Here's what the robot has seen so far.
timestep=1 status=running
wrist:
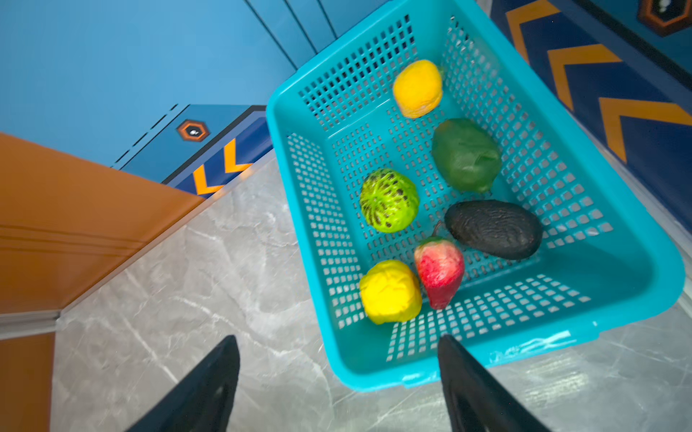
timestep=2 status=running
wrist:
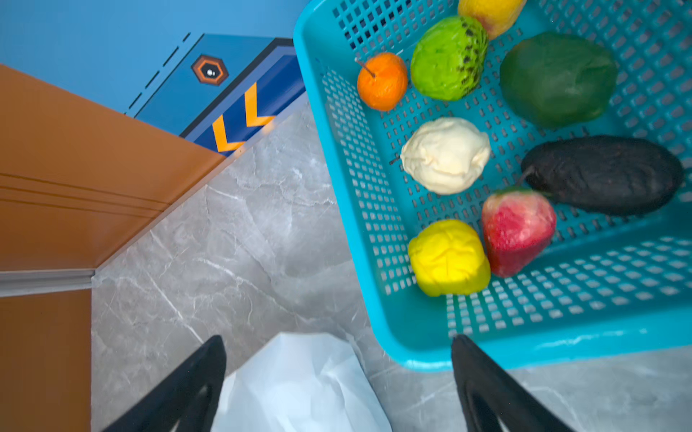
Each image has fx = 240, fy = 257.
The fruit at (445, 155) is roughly 7.0 centimeters across.
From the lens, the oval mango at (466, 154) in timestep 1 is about 26.0 centimeters away.
